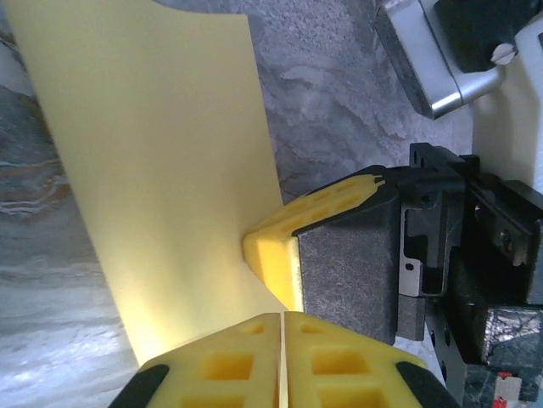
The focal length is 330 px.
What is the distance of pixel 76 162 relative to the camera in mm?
106

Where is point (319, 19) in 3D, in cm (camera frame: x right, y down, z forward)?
(2.2, -9.5, 17.0)

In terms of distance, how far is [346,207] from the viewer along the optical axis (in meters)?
0.119

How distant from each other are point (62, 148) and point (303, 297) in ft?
0.313

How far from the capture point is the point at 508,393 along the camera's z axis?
97 millimetres

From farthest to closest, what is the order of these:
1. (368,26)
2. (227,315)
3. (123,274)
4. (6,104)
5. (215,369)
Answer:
(368,26), (227,315), (123,274), (6,104), (215,369)

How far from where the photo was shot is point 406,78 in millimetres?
117

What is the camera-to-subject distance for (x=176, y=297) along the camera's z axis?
0.133 metres

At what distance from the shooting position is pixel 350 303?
0.122 metres

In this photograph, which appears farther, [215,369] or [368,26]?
[368,26]

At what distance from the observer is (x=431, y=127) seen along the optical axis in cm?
26.1

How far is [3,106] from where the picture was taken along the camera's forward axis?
0.093m

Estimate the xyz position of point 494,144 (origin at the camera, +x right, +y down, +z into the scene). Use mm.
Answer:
(76, -21, 114)

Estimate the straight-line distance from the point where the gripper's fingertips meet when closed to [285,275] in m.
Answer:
0.033

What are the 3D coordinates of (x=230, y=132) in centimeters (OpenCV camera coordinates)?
(-1.9, -3.1, 14.2)

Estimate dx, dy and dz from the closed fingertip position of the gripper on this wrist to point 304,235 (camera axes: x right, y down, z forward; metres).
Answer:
(0.009, -0.024, 0.023)

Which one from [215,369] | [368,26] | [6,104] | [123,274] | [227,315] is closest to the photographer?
[215,369]

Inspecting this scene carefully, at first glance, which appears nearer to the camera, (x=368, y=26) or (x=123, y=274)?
(x=123, y=274)

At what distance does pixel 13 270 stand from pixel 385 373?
0.346 ft

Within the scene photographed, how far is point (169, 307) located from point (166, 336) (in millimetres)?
12

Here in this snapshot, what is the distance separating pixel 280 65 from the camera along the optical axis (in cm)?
15.6

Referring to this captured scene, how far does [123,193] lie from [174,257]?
32mm

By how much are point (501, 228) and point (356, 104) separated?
124mm

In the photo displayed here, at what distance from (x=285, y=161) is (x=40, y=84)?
0.101m

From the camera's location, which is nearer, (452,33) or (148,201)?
(452,33)

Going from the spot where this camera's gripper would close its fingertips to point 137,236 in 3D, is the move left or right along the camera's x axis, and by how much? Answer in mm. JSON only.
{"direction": "left", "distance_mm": 52}

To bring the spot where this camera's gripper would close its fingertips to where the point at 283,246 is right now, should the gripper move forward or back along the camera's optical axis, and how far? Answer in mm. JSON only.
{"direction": "forward", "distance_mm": 27}
